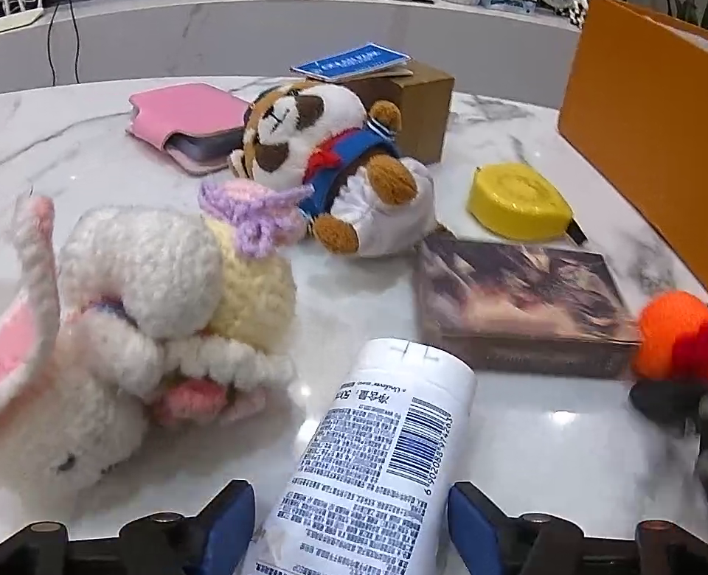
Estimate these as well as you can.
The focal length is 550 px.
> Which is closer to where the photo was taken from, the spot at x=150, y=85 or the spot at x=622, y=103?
The spot at x=622, y=103 is the nearer one.
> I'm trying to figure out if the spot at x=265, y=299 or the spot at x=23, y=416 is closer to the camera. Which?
The spot at x=23, y=416.
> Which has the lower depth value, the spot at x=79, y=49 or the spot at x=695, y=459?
the spot at x=695, y=459
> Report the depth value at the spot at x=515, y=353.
Its depth is about 0.197 meters.
